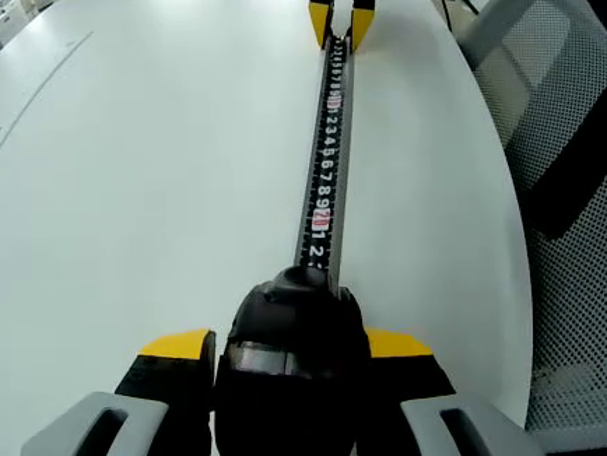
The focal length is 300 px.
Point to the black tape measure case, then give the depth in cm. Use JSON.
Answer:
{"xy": [286, 372], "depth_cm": 7.6}

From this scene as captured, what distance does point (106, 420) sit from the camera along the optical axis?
0.051 m

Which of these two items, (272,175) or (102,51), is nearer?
(272,175)

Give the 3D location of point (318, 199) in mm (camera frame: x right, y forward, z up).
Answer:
(10, 193, 19)

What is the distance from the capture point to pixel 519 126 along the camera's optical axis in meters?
0.224

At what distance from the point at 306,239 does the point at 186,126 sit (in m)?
0.145

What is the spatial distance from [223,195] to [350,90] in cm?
14.3

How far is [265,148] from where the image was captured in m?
0.217

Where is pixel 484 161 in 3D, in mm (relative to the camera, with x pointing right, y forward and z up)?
(153, 212, 52)

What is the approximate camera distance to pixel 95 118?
0.793 feet

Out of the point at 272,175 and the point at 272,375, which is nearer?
the point at 272,375

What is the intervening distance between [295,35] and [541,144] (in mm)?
285

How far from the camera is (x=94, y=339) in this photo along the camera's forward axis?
0.154 m

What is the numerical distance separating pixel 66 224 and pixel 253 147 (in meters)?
0.173

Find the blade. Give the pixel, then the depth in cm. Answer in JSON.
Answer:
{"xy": [326, 155], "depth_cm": 20.7}

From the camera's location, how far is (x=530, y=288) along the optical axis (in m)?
0.169

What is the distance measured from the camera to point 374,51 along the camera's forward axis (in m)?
0.274

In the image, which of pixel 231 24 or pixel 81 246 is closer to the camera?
pixel 81 246

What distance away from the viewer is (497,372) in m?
0.147
